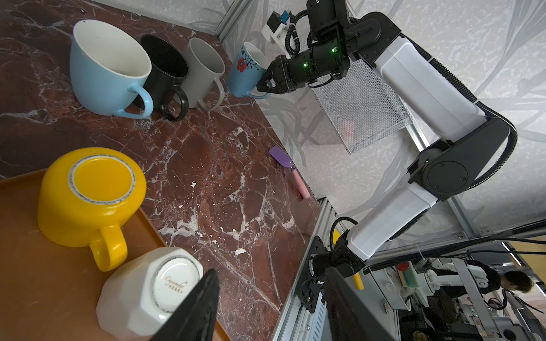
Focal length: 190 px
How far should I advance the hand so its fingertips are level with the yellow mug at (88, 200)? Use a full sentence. The forward offset of the yellow mug at (88, 200) from the gripper's fingertips along the approach axis is 8.6 centimeters.
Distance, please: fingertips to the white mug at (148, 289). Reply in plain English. Straight-line range from the fingertips to the white mug at (148, 289): 14.3 centimeters.
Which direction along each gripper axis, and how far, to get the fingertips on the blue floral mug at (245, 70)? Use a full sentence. To land the fingertips on the blue floral mug at (245, 70), translate the gripper 5.6 centimeters to the left, 8.1 centimeters up and 43.7 centimeters forward.
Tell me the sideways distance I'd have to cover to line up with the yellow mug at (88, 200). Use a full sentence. Measured sideways from the fingers, the position of the yellow mug at (88, 200) is 16.7 centimeters to the left.
